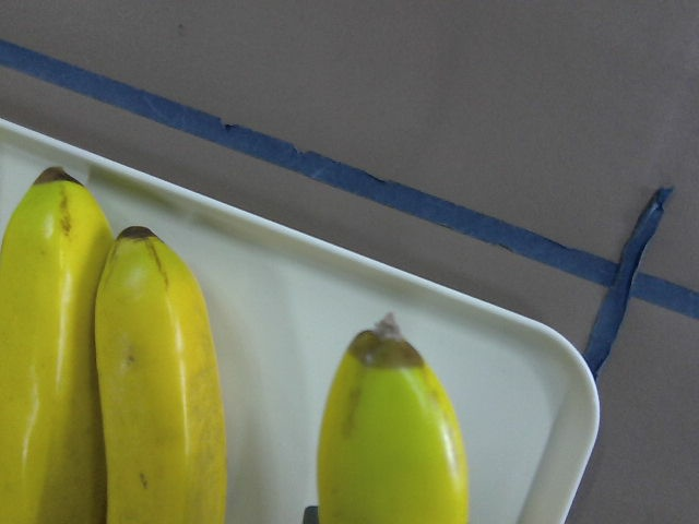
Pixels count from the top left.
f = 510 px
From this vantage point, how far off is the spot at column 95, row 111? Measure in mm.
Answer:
approximately 202 mm
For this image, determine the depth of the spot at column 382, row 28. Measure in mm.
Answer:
approximately 199 mm
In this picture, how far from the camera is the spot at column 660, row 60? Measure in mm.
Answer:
approximately 195 mm
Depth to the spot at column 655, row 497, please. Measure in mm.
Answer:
approximately 194 mm
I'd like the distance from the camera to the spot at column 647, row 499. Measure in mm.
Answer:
approximately 194 mm
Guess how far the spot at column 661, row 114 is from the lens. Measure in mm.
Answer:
approximately 195 mm
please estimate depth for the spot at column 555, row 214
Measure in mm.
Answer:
approximately 196 mm
